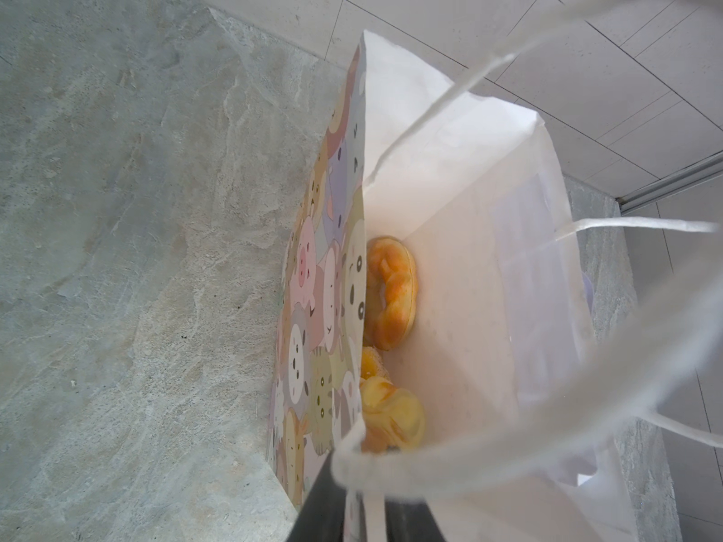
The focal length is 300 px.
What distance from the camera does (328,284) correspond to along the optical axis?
153 mm

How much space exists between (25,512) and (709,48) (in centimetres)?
95.3

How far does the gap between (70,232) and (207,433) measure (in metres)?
0.218

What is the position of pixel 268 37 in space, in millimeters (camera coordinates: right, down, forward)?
(-131, -307, 444)

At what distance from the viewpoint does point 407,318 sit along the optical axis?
295 mm

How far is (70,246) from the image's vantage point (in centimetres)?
29.0

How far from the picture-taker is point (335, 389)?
123 mm

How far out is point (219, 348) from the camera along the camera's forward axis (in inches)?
12.41

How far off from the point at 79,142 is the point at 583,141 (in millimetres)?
826

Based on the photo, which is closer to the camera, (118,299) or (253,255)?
(118,299)

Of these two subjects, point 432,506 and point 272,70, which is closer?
point 432,506

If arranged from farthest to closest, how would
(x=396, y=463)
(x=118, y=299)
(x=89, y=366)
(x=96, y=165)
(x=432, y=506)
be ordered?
(x=96, y=165) → (x=118, y=299) → (x=89, y=366) → (x=432, y=506) → (x=396, y=463)

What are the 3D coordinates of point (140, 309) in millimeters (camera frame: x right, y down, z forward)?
(-213, 35, 298)

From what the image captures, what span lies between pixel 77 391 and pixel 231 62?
0.387m

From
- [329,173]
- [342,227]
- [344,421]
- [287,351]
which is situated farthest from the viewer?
[287,351]

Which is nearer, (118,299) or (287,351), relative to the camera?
(287,351)

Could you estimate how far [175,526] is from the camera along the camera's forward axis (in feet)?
0.866

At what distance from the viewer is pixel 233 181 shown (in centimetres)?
36.9

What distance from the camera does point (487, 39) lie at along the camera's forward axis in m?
0.495

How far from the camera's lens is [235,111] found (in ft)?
1.292

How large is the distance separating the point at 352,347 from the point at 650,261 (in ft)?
2.997

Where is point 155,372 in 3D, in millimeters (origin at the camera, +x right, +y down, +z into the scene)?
(-194, 90, 289)

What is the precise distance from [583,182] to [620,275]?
0.220 meters
